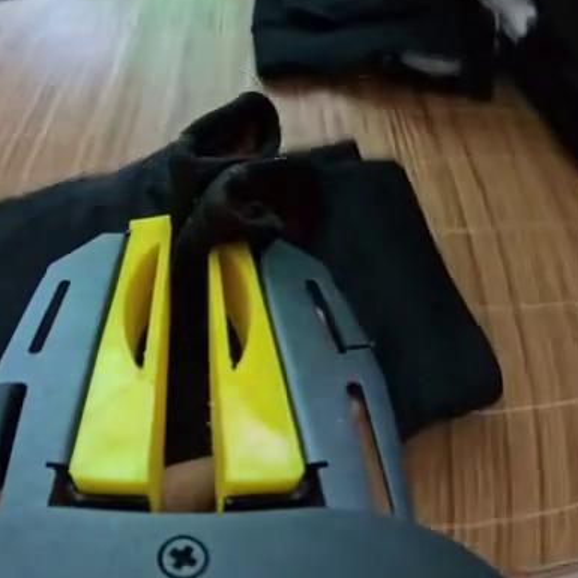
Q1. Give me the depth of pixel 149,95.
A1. roughly 46.0 cm

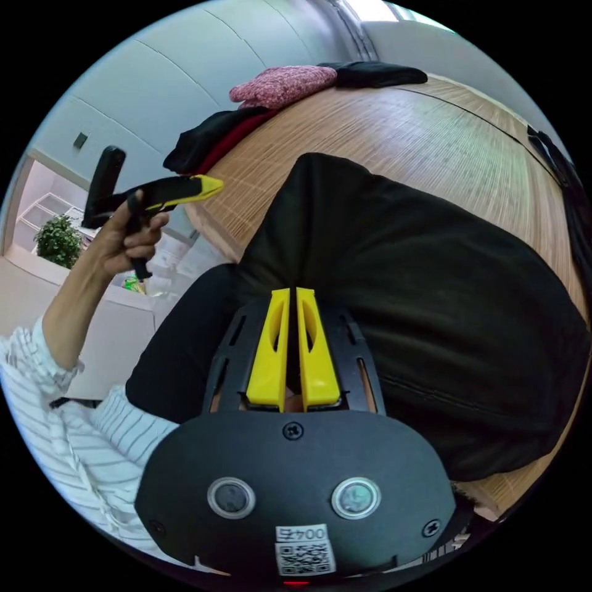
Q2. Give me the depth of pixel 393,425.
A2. roughly 4.3 cm

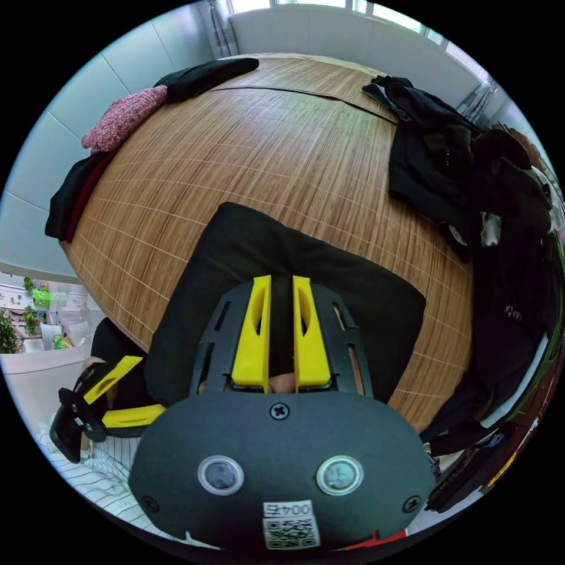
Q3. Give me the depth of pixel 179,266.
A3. roughly 28.9 cm

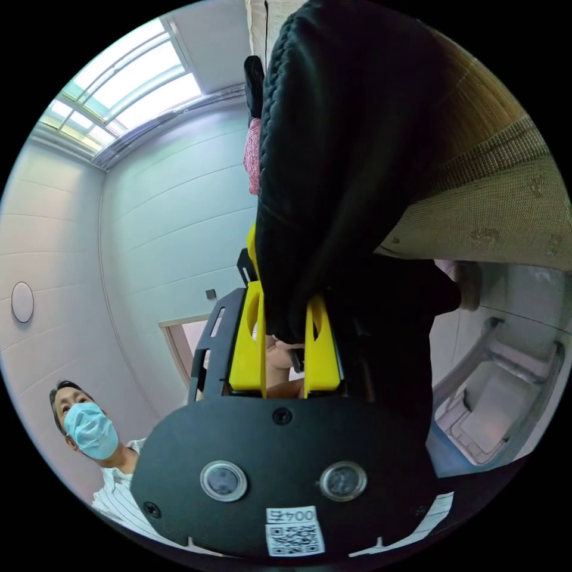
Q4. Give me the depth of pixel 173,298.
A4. roughly 211.7 cm

